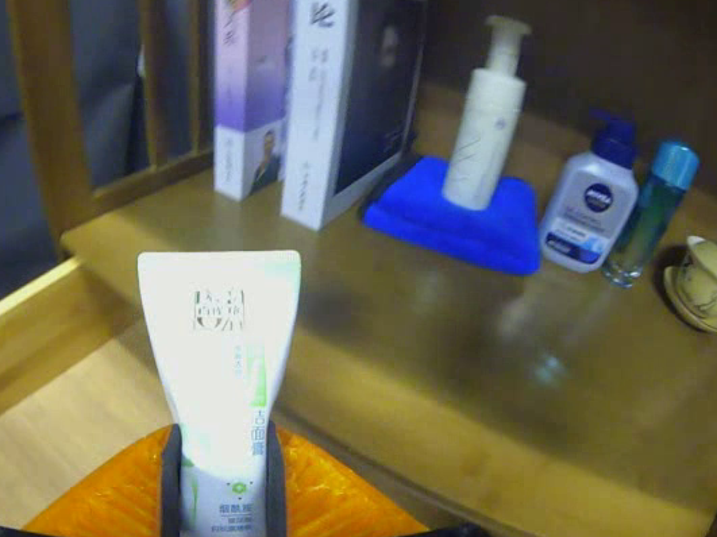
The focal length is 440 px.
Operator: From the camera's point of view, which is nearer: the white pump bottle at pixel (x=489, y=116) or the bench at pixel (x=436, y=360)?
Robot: The bench
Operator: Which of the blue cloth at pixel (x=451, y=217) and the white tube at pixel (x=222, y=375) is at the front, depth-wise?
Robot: The white tube
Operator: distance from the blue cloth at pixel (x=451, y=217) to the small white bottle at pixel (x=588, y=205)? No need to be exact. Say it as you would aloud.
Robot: One hundred ten millimetres
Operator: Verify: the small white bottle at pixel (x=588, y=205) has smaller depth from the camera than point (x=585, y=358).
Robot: No
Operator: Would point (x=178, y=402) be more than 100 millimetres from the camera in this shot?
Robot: Yes
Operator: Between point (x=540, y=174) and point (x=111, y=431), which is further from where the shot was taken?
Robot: Point (x=540, y=174)
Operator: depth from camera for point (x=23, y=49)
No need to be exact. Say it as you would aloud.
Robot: One hundred sixty-nine millimetres
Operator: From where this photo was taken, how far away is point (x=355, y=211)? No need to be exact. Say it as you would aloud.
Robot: Three hundred fifty-one millimetres
